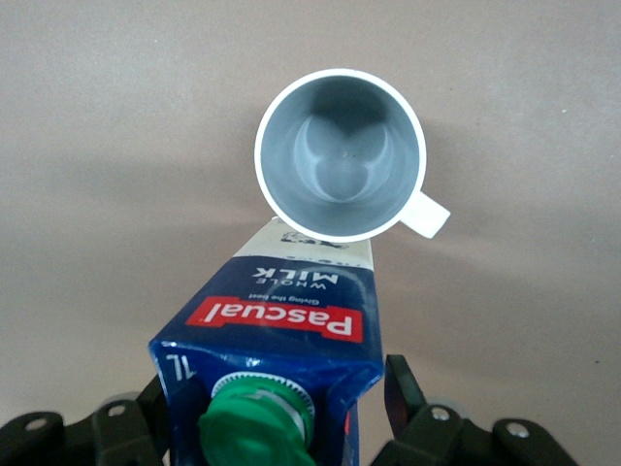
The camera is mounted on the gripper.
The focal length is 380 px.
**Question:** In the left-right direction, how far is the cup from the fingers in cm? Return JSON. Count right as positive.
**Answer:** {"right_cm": 3.1}

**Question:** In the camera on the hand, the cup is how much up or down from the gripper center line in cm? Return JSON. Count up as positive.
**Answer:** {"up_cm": 11.3}

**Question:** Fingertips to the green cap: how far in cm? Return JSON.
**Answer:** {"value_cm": 6.5}

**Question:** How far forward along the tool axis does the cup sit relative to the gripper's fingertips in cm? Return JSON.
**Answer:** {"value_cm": 11.9}

